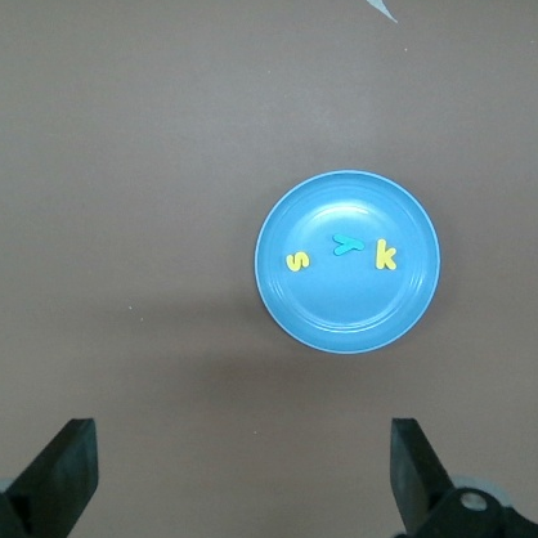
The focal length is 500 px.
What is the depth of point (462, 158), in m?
0.547
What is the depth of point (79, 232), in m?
0.554
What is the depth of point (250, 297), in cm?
56.0
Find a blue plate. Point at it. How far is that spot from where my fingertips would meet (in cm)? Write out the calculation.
Where the fingertips would meet: pixel (245, 429), depth ≈ 16.4 cm
Blue plate: pixel (348, 261), depth ≈ 55.0 cm
Ahead = object depth - fingertip depth = 55.0 - 16.4 = 38.6 cm
Right of the fingertips ≈ 8.9 cm
Down from the fingertips ≈ -3.9 cm
Total distance = √(ahead² + right² + down²) = √(38.6² + 8.9² + (-3.9)²) = 39.8 cm
